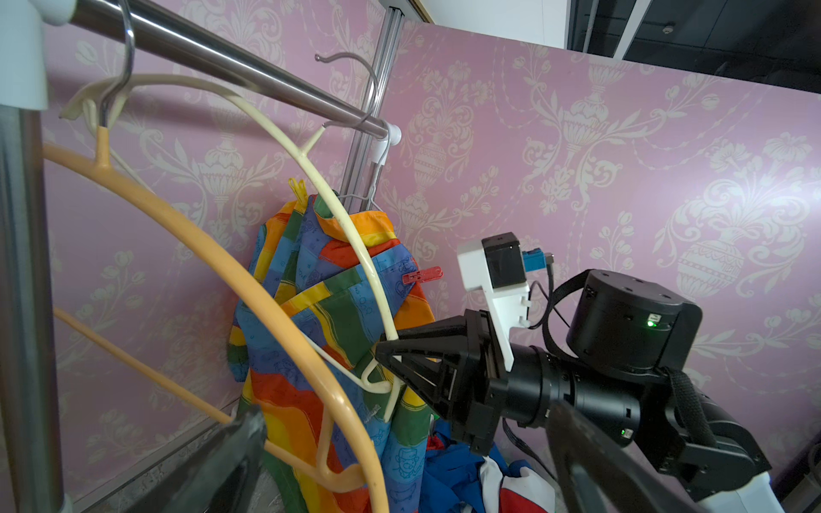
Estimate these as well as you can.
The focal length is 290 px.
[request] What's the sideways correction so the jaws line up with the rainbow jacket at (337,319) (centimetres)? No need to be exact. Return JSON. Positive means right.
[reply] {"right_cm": -10}
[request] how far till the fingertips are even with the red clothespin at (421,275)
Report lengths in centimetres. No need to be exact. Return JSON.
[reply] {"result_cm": 27}
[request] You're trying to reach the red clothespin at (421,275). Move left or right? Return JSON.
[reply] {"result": "right"}
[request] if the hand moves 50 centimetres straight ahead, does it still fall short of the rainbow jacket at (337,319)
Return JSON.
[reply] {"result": false}
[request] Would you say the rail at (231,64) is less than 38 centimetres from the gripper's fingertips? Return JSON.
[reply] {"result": true}
